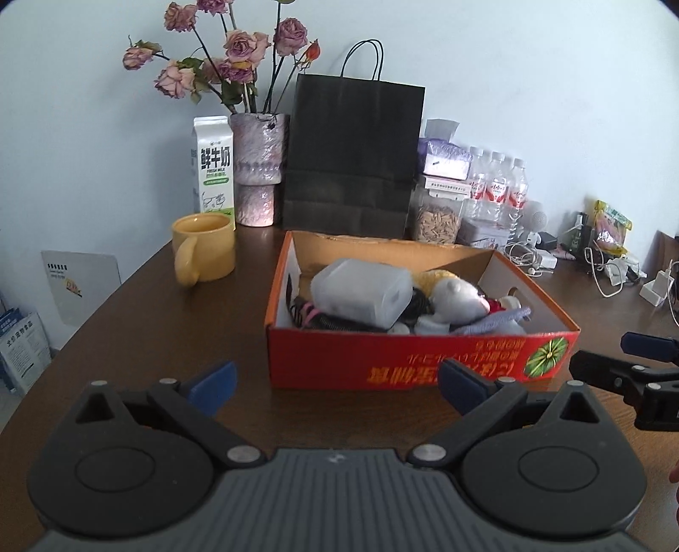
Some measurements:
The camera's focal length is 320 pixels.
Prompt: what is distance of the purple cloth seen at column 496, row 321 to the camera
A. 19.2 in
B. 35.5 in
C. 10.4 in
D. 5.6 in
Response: C

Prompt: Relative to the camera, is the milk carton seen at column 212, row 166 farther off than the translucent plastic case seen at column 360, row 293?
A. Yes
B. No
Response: A

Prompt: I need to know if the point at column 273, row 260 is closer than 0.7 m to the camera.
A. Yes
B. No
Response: A

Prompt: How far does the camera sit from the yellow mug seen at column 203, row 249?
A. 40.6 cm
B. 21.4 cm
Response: A

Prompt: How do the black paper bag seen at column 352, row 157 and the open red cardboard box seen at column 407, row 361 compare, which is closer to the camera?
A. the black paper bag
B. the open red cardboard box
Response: B

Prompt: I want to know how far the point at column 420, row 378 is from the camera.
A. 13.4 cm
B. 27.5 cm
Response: B

